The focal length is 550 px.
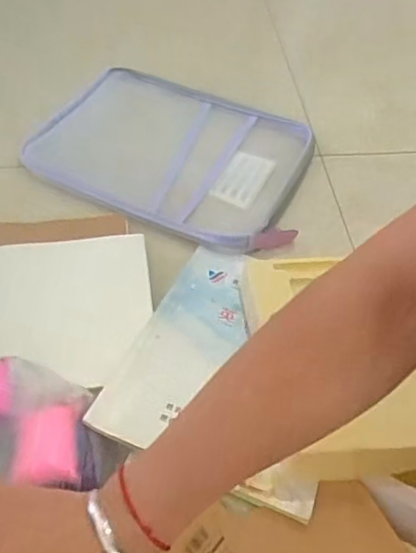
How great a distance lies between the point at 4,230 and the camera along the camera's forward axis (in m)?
0.592

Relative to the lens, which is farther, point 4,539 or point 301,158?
point 301,158

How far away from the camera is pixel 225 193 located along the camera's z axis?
26.21 inches

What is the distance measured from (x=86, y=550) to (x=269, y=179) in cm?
48.8

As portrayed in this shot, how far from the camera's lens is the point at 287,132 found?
73.6cm

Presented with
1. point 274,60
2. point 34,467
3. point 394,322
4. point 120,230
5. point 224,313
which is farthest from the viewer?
point 274,60

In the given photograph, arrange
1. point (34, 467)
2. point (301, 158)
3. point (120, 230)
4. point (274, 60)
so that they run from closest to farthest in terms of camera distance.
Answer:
1. point (34, 467)
2. point (120, 230)
3. point (301, 158)
4. point (274, 60)

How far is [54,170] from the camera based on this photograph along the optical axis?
0.681m

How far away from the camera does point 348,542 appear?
40.6 centimetres

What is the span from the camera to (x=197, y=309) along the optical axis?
0.550 meters

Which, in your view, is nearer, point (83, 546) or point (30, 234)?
point (83, 546)

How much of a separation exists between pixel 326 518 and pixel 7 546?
0.716ft

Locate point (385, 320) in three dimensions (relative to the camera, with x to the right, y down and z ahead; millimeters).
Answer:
(93, 22, 290)

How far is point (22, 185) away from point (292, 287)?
0.351m

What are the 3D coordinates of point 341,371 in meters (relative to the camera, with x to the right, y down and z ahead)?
(0.072, 0.050, 0.302)

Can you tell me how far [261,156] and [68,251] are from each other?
287 mm

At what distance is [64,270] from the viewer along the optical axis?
1.939ft

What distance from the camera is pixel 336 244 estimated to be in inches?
26.04

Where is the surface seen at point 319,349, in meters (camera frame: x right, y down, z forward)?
(0.060, 0.038, 0.297)

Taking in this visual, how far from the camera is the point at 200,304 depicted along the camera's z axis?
55.5cm

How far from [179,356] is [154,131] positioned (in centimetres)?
36.1
